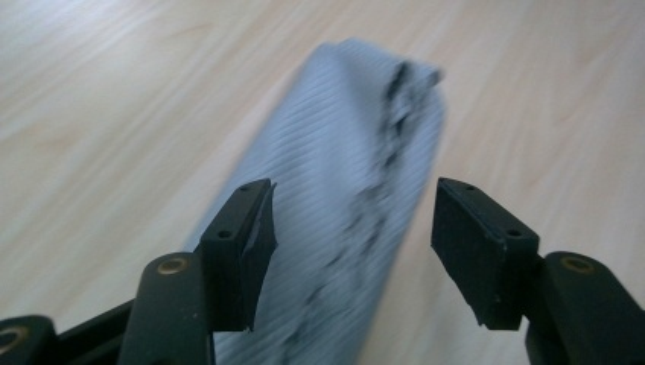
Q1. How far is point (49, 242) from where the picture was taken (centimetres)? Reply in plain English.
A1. Along the camera's viewing axis, point (49, 242) is 11.9 centimetres out.

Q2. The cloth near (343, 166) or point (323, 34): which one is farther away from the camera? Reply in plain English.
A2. Between point (323, 34) and the cloth near (343, 166), the one that lies farther from the camera is point (323, 34).

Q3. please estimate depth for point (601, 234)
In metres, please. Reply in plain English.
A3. Looking through the camera, point (601, 234) is about 0.136 metres away.

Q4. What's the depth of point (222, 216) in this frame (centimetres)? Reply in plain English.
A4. Relative to the camera, point (222, 216) sits at a depth of 7.5 centimetres.

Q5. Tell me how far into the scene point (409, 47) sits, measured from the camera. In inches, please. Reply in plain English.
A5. From the viewpoint of this photo, point (409, 47) is 6.6 inches away.

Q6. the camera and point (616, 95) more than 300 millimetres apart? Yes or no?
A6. no

